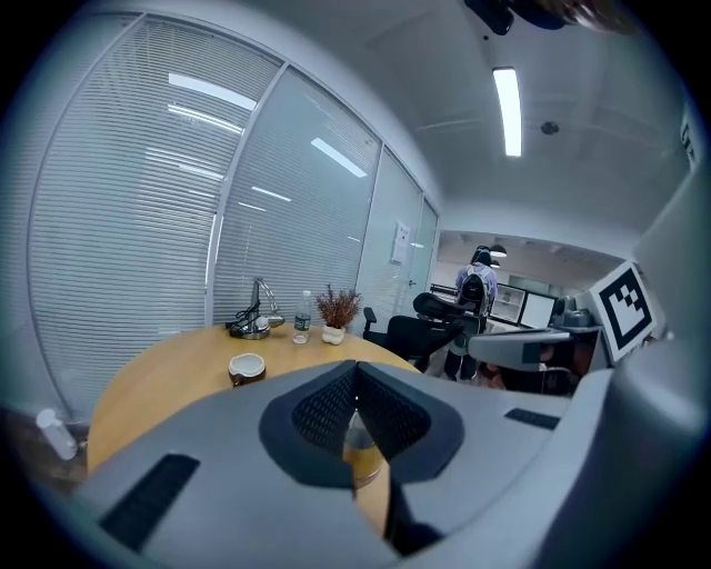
Prompt: Along the viewing direction, how far away is the point at (316, 287)? Roughly is fine.
Response: 117 cm.

Prompt: Work out whether the point at (367, 157) or the point at (292, 267) is the more distant one.
Response: The point at (367, 157).

Prompt: Range to the point at (484, 346)? Roughly is fine.
Response: 13 cm.

Prompt: Please estimate how far the point at (367, 157) lies from the point at (484, 346). Roughly is fine.
Response: 165 cm.

Prompt: Let me know the depth of the point at (342, 322). Roughly is fine.
Response: 72 cm.

Prompt: What is the Euclidean distance between the point at (422, 290) and the point at (316, 287)? Roughly is fine.
Response: 226 cm.

Prompt: Range to the point at (422, 290)? Roughly is fine.
Response: 288 cm.

